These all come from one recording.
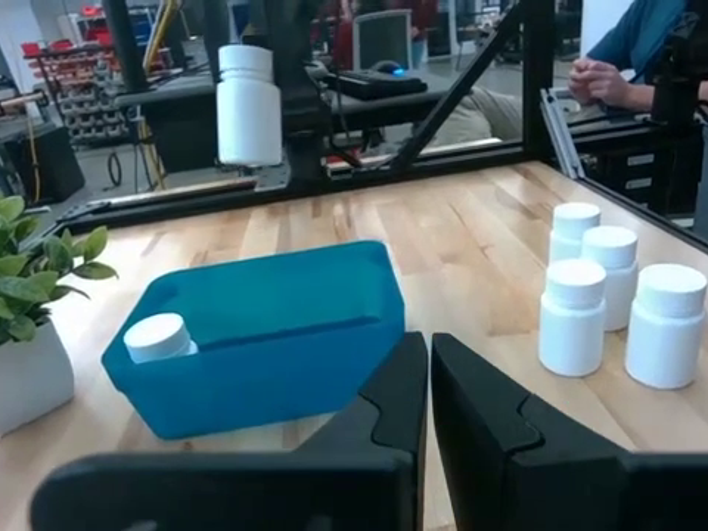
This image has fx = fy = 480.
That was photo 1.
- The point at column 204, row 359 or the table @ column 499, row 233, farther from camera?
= table @ column 499, row 233
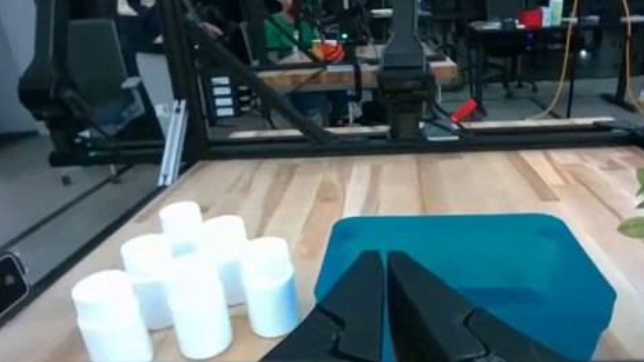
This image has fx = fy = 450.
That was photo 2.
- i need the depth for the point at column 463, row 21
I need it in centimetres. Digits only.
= 401.7
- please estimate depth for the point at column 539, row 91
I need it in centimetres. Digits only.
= 441.9
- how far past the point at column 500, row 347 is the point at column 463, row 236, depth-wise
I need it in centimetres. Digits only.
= 32.4
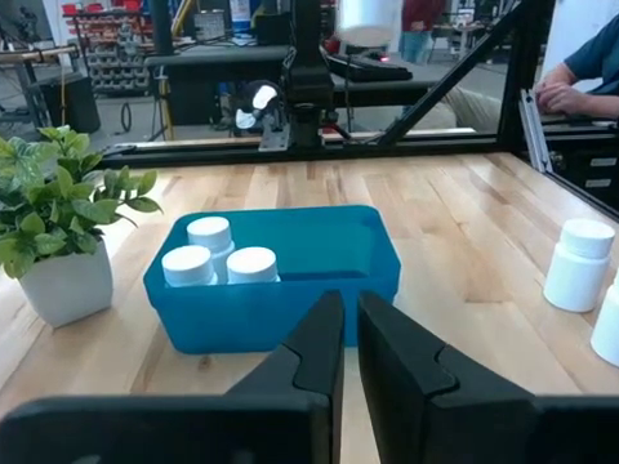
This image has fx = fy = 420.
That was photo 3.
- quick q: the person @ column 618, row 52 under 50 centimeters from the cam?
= No.
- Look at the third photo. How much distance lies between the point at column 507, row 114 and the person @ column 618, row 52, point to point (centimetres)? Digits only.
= 70.9
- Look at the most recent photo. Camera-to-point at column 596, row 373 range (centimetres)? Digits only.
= 29.3
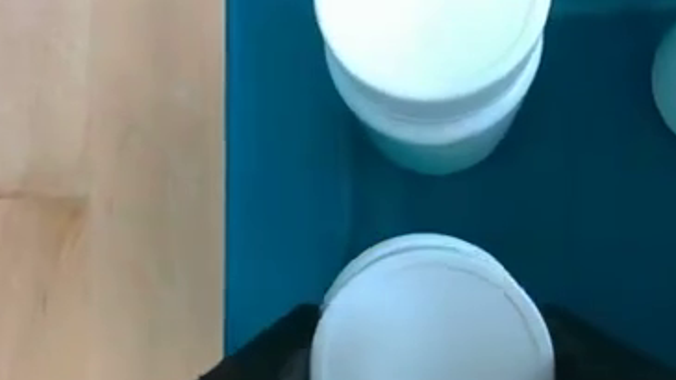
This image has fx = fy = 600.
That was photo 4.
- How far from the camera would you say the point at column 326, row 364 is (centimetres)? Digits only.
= 9.0
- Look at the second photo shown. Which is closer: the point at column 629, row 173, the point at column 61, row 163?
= point at column 629, row 173
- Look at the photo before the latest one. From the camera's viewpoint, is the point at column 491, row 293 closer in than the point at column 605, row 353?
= No.
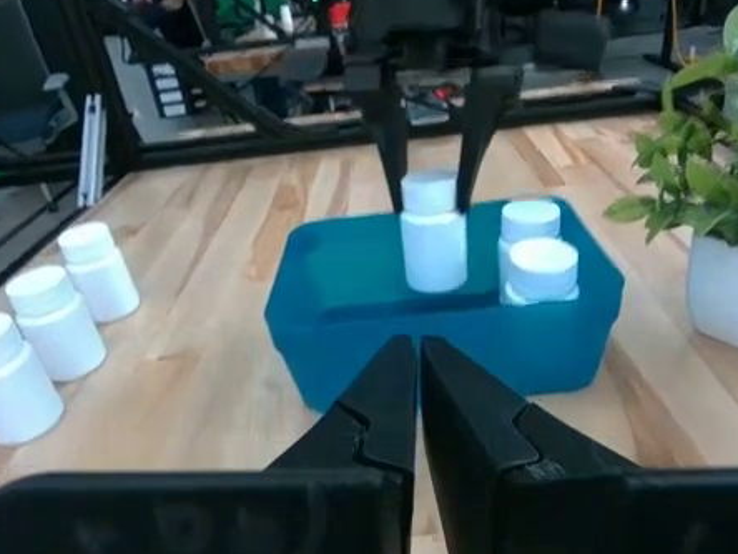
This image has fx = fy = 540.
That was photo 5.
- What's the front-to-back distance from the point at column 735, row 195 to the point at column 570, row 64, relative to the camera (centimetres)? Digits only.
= 3.9
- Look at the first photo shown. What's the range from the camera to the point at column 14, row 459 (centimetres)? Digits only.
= 32.9
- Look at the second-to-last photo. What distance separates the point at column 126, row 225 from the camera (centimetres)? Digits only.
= 17.7
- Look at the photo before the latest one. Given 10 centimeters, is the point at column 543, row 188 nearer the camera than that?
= No.
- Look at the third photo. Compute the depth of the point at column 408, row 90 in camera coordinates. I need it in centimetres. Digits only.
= 114.8
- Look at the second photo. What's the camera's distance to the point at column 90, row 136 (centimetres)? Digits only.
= 88.0
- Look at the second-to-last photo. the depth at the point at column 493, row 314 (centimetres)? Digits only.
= 8.7
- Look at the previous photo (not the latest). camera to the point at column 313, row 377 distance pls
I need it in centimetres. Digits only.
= 9.0
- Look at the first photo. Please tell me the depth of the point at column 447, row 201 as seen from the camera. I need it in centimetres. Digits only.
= 67.5
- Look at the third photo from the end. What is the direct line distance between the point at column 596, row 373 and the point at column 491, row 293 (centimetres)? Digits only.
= 10.1
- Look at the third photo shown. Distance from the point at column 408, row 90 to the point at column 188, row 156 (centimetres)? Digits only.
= 66.6
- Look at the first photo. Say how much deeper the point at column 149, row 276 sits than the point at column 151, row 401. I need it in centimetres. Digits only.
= 28.3
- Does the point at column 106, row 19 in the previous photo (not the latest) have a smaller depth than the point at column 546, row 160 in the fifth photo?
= Yes.
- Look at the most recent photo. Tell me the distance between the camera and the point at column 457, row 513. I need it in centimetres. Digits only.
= 7.7
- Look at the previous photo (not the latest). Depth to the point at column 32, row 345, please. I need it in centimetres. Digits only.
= 17.9
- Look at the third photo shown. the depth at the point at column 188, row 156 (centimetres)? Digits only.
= 77.8
